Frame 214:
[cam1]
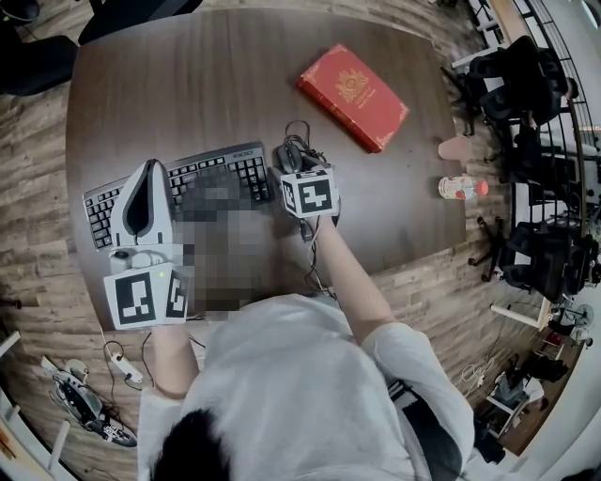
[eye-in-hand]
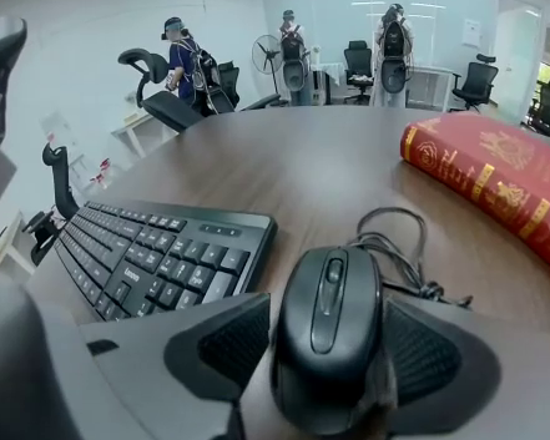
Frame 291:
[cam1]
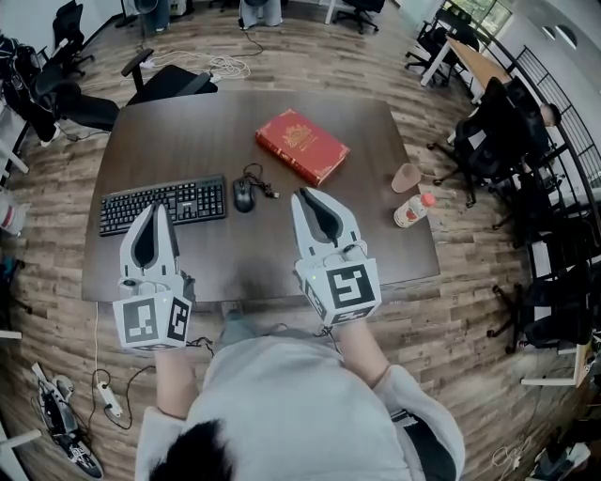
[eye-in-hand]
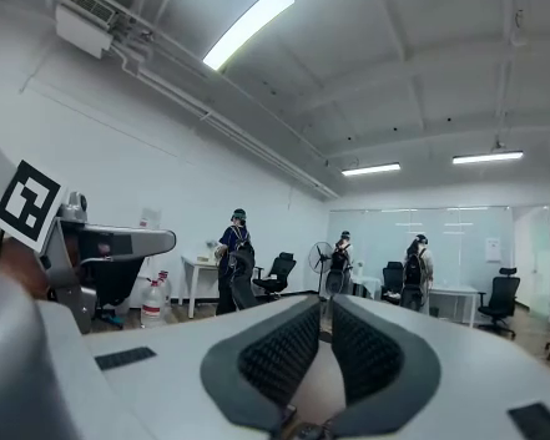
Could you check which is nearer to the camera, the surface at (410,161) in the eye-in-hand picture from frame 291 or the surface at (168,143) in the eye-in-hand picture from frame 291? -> the surface at (168,143) in the eye-in-hand picture from frame 291
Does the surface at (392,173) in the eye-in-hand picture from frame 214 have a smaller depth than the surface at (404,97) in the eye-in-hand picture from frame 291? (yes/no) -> yes
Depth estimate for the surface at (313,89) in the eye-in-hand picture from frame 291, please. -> 269.8 cm
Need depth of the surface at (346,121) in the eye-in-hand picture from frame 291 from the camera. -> 321.7 cm
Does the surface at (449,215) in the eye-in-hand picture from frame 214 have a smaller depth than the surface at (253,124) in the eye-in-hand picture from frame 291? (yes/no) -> yes
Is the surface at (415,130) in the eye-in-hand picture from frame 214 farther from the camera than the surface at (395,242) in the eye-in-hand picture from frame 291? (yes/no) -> no
